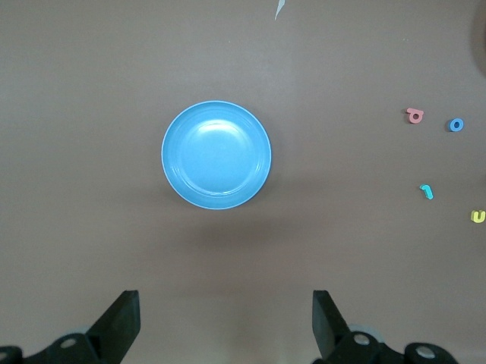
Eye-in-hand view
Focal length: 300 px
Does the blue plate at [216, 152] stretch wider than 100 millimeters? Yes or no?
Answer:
Yes.
